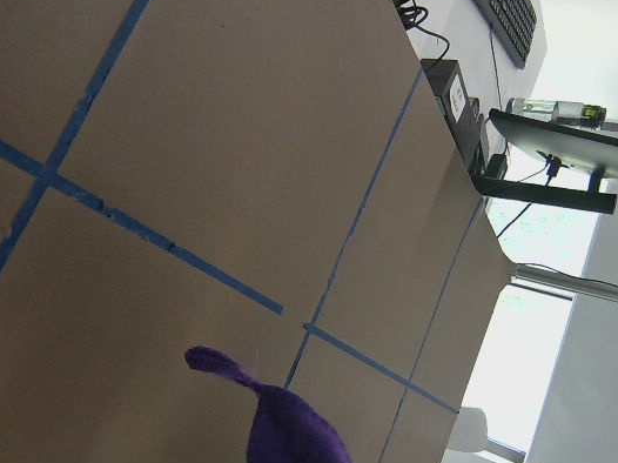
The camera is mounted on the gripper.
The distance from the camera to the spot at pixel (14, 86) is 34.5 cm.
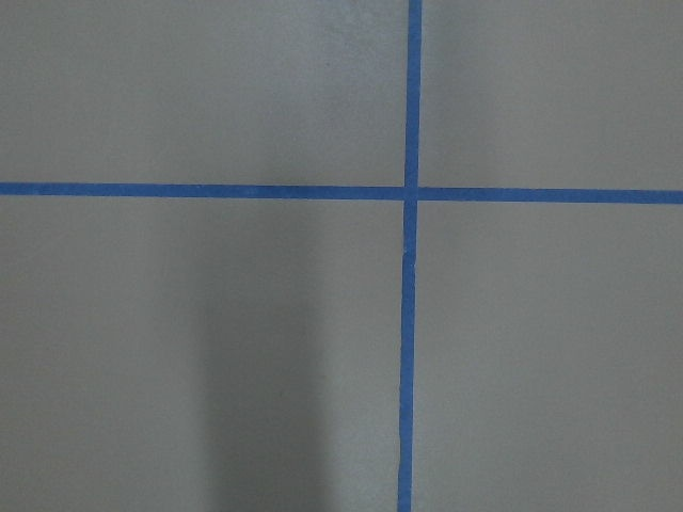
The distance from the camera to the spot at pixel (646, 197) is 36.1 cm.
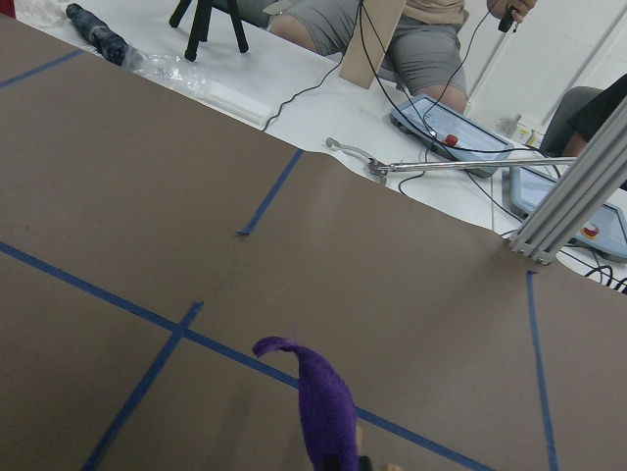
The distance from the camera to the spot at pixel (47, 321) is 41.5 cm.
